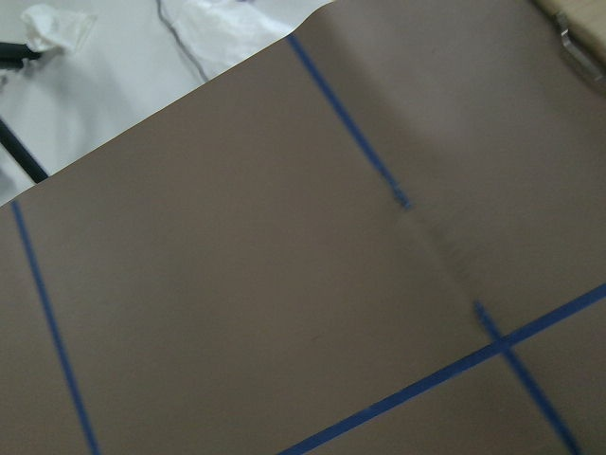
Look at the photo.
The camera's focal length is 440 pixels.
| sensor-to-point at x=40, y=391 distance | 46.9 centimetres |
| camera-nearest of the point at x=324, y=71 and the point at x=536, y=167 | the point at x=536, y=167 |
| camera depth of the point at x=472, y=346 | 37.9 centimetres |
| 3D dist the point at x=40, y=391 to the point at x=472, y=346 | 44.3 centimetres |
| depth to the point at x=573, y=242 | 37.8 centimetres |
